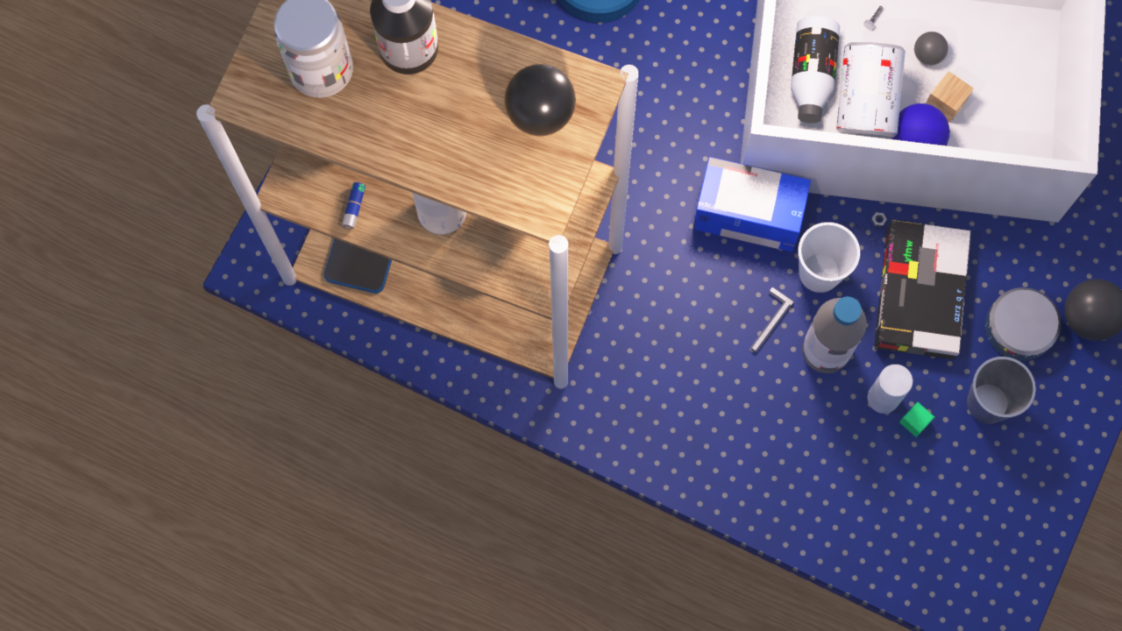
Compared with the can at (870, 89), is the ball at (540, 100) closer to the camera? Reply YES or NO.
Answer: YES.
What depth does the camera see the cup at (827, 256) at, in centimeters?
Answer: Around 219cm.
I want the depth gap: how far behind pixel (1068, 10) is pixel (206, 586), in centimeters?
Answer: Around 68cm.
Tell which is farther away: pixel (1012, 340) or pixel (9, 100).
Answer: Pixel (9, 100).
What is the distance between the camera and pixel (60, 440), in centimeters?
Answer: Around 299cm.
What depth would a depth sensor at the camera report for pixel (598, 409), in centimeters?
Answer: Around 215cm.
How far is the can at (870, 89) away from the cup at (827, 256), in centimeters?
Answer: Around 21cm.
What is the depth value of pixel (550, 38), in centimeters?
Answer: Around 228cm.
